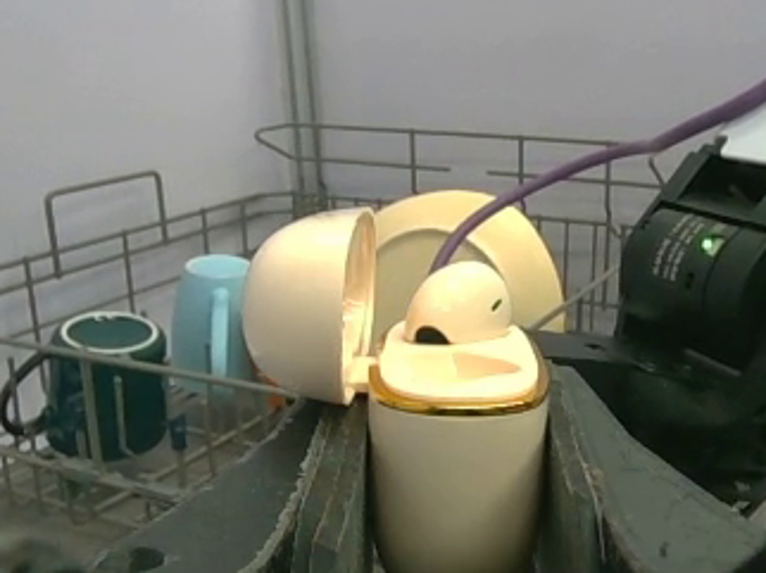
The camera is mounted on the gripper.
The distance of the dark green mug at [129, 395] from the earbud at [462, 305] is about 60 cm.
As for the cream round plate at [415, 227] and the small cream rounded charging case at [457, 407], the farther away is the cream round plate.
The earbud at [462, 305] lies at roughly 13 cm from the camera.
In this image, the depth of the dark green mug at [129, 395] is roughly 67 cm.
